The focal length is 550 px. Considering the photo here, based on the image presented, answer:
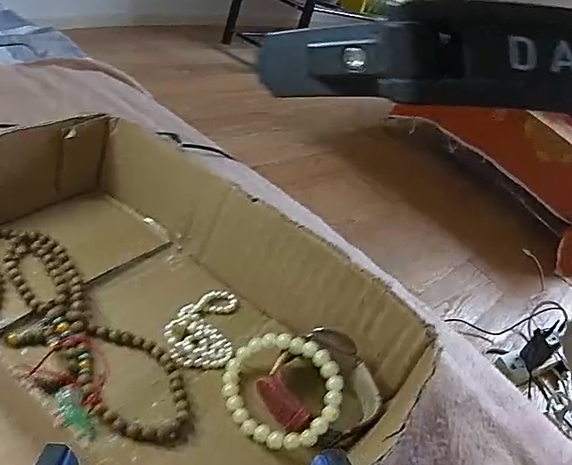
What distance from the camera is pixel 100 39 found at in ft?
5.433

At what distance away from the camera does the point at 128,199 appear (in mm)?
360

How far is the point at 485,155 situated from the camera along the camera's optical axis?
5.064ft

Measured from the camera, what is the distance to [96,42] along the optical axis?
161.8 centimetres

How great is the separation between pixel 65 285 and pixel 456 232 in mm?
1159

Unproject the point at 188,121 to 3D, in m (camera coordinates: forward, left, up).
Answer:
(1.306, 0.230, 0.276)

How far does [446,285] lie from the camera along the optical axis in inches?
42.61

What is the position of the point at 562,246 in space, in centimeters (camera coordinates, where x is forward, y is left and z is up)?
(138.3, -77.6, -0.9)

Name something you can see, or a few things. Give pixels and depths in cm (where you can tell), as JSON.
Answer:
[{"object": "small white pearl strand", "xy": [202, 339]}, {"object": "shallow cardboard box", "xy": [374, 285], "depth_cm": 28.6}, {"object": "long brown bead necklace", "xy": [47, 285]}, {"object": "cream bead bracelet", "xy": [281, 392]}]

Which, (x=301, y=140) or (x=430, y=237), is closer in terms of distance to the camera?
(x=430, y=237)

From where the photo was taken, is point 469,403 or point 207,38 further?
point 207,38

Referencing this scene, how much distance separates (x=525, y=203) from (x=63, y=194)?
151.1 cm

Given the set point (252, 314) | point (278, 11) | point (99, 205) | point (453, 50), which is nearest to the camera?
point (453, 50)

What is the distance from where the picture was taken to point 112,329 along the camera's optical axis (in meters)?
0.271

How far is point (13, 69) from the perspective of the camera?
51.2 cm

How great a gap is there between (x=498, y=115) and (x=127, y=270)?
56.11 inches

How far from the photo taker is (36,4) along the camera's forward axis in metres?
1.536

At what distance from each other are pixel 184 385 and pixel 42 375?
0.069m
